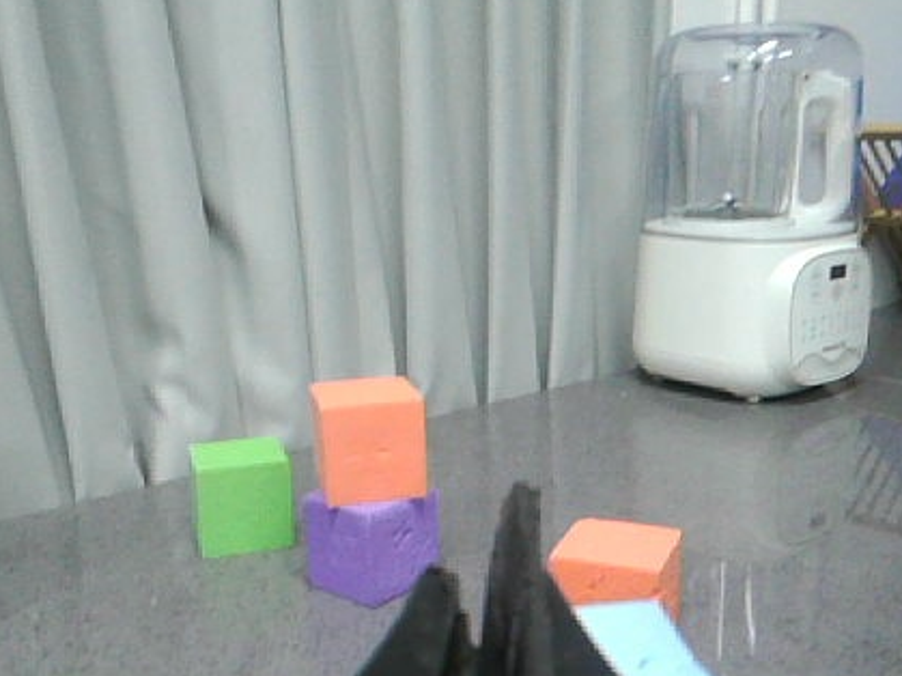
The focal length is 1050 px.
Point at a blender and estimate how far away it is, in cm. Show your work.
Location: (752, 207)
Edge pixels: (751, 26), (751, 399)
Apparent size = 399 - 26 = 373 px
Actual size: about 36.6 cm
Depth = focal length * actual size / apparent size = 1050 * 36.6 / 373 = 103.0 cm
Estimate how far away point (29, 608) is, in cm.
62.8
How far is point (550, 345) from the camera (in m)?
1.130
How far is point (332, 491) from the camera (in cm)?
61.5
